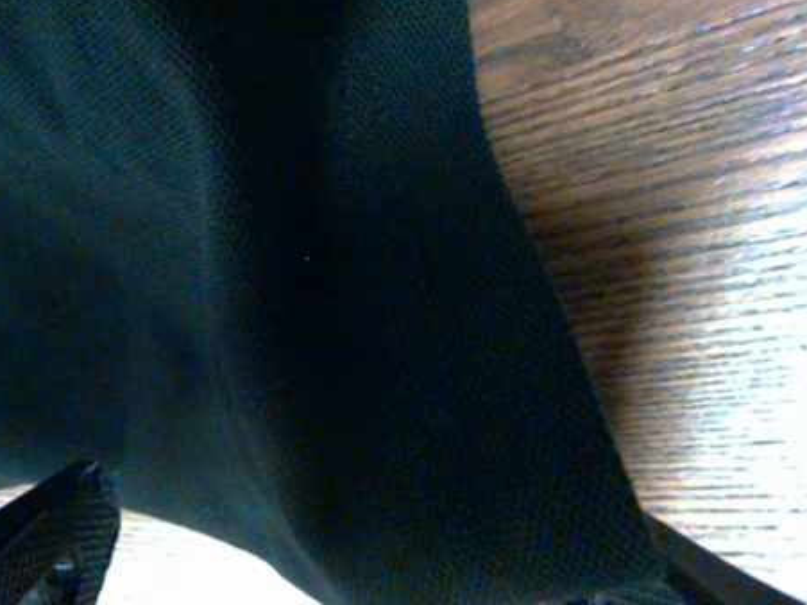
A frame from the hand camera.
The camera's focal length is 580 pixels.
How far off is the black fabric at pixel [147, 249] from the fingertips in each gripper direction? Answer: Left by 3.0 cm / up by 3.3 cm / forward by 2.4 cm.
